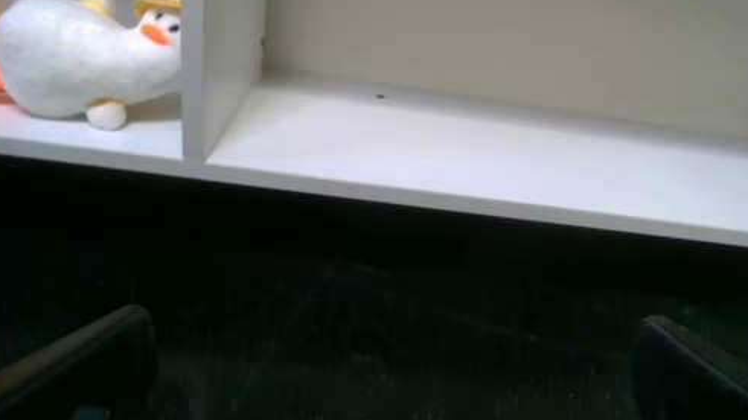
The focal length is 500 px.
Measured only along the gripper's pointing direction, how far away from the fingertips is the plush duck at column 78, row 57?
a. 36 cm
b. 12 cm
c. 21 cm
c. 21 cm
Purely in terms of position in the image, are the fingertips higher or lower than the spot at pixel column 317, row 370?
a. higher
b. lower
a. higher
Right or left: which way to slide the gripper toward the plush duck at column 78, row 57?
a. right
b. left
b. left
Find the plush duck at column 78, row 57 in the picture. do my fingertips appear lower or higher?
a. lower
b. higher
a. lower
